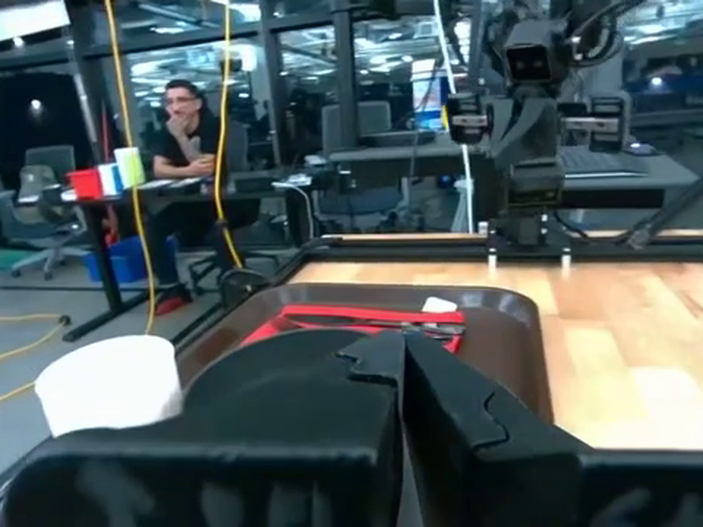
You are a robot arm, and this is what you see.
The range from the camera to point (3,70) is 3.94 meters.
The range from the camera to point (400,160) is 1.10 meters.
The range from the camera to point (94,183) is 2.34 meters.
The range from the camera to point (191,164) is 2.76 meters.
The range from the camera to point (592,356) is 0.46 meters.
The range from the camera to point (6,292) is 3.56 meters.
